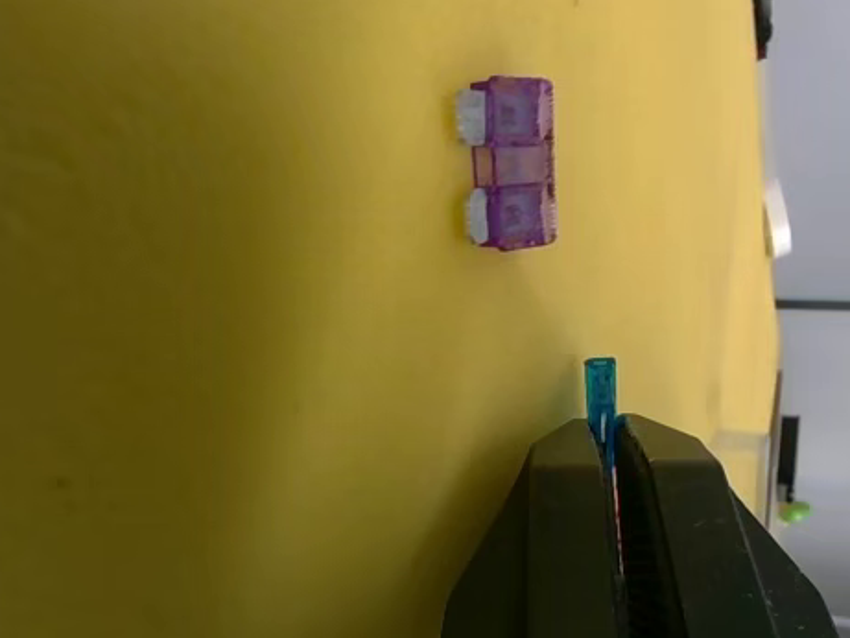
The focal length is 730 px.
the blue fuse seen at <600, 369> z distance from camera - 11cm.
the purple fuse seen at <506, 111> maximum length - 2cm.
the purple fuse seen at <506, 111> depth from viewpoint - 8cm.
